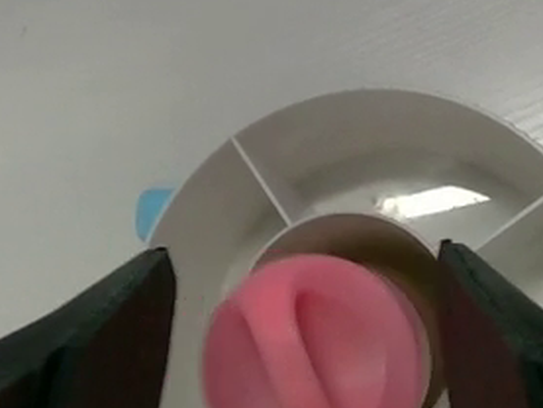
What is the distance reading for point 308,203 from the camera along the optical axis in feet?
0.983

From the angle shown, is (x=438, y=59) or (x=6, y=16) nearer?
(x=438, y=59)

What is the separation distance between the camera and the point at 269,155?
0.261 m

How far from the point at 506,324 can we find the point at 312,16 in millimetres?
268

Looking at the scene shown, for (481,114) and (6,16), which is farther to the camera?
(6,16)

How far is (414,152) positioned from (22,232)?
0.193 meters

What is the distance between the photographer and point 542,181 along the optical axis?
0.237m

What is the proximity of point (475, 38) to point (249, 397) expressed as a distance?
0.212m

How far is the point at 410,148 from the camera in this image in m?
0.277

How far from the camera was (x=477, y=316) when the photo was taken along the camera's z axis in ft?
0.363

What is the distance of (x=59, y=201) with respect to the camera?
0.368 metres

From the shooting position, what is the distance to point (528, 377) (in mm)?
85

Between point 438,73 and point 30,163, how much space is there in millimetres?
196

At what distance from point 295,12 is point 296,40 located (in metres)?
0.014

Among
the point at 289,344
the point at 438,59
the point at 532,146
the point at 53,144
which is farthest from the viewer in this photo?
the point at 53,144

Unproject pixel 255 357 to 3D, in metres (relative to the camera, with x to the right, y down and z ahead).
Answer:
(-0.003, 0.033, 0.168)

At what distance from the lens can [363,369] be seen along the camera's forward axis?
0.528 ft

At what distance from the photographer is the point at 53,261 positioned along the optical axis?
1.190 ft

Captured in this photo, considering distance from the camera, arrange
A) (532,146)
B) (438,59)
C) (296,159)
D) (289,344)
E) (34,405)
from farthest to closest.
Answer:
(438,59) → (296,159) → (532,146) → (289,344) → (34,405)

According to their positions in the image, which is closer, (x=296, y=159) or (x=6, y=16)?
(x=296, y=159)

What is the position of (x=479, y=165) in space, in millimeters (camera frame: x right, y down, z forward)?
(74, -14, 271)

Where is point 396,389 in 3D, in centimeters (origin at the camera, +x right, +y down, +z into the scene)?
(2.7, 3.9, 16.3)
